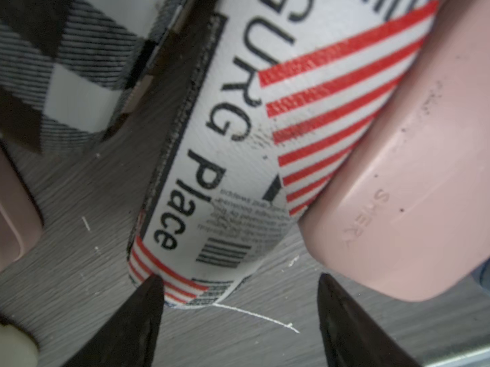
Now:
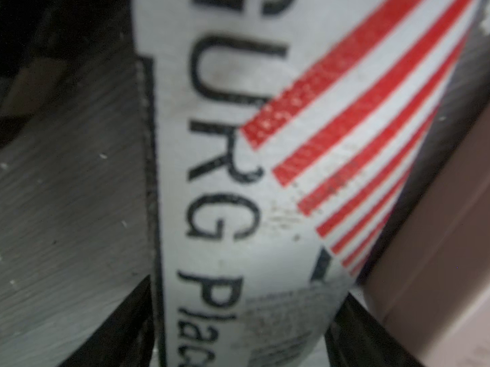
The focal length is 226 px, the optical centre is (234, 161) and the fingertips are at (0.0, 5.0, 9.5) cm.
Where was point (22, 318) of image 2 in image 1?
[101, 279]
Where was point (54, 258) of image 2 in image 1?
[128, 225]
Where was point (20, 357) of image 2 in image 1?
[96, 315]
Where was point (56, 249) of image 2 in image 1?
[130, 217]
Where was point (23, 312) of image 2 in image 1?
[103, 273]
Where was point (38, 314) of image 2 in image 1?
[113, 274]
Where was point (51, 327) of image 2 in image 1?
[123, 286]
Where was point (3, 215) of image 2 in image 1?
[94, 193]
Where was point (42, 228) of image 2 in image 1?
[121, 201]
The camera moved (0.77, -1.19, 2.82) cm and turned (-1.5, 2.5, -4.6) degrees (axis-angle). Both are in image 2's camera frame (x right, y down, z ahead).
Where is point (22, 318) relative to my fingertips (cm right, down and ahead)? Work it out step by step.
Same point in image 1: (101, 279)
Lens distortion: small
Without the rotation = (101, 279) rotated by (1.5, -2.5, 4.6) degrees = (80, 263)
Disparity in x = 80 - 22 = 58 px
Pixels from centre = 80 - 234 = -154 px
Depth = (focal length · move right - pixels from centre · move ahead) / disparity = (226 · 0.77 - (-154) · 2.82) / 58 = (174.02 - (-434.28)) / 58 = 608.3 / 58 = 10.5 cm
Right of the camera ≈ -9.9 cm
Down from the camera ≈ 6.9 cm
From the fingertips = (right, down, depth) - fingertips = (-9.9, 6.9, 10.5) - (0.0, 5.0, 9.5) = (-9.9, 1.9, 1.0) cm
Between the fingers? no
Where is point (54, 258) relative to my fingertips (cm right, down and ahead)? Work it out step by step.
Same point in image 1: (128, 225)
Lens distortion: small
Without the rotation = (128, 225) rotated by (1.5, -2.5, 4.6) degrees = (112, 211)
Disparity in x = 112 - 54 = 58 px
Pixels from centre = 112 - 234 = -122 px
Depth = (focal length · move right - pixels from centre · move ahead) / disparity = (226 · 0.77 - (-122) · 2.82) / 58 = (174.02 - (-344.04)) / 58 = 518.06 / 58 = 8.9 cm
Right of the camera ≈ -7.1 cm
Down from the camera ≈ 3.6 cm
From the fingertips = (right, down, depth) - fingertips = (-7.1, 3.6, 8.9) - (0.0, 5.0, 9.5) = (-7.1, -1.4, -0.6) cm
Between the fingers? no
